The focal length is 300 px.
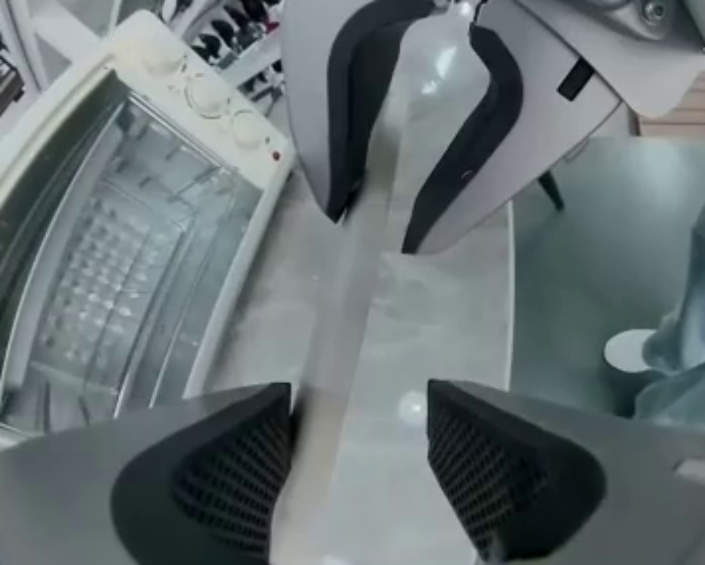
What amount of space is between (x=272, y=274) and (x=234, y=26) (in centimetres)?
241.0

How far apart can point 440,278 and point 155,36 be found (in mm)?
353

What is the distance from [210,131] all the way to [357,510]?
1.158ft

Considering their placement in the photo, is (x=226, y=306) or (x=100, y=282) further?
(x=100, y=282)

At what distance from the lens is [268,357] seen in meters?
0.277

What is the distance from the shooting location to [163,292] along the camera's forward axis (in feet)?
1.434

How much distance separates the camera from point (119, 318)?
15.82 inches

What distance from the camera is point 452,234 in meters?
0.121

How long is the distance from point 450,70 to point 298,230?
0.853 feet

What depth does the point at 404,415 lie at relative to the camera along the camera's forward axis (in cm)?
17.9

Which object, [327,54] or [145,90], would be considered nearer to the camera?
[327,54]

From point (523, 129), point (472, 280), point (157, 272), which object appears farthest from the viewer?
point (157, 272)

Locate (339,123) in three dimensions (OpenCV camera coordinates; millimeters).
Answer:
(-5, -61, 105)

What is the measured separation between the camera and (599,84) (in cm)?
6.8

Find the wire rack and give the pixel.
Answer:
(101, 280)

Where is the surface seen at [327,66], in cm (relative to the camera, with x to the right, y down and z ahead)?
(-1.0, -7.8, 9.1)

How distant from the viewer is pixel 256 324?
30.9 centimetres

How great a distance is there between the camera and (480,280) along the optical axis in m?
0.182
